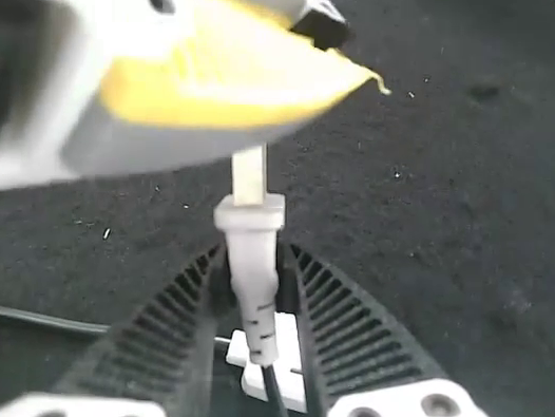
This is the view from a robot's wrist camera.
Give me the range from the camera to the white two-prong plug at 250,254. Measure in centimeters. Answer in a sentence. -> I'd say 11.6 cm.
From where this photo was taken, how far away is the spot at pixel 484,13? Measure in centimeters. Answer in a sentence. -> The depth is 32.6 cm.
What is the true 3D distance from the white two-prong plug at 250,254 to the spot at pixel 202,289? Measure in centimeters. Answer in a sentence. -> It comes to 1.8 cm.
Is the gap between the camera and the spot at pixel 139,213 smaller than 10 cm? -> No.
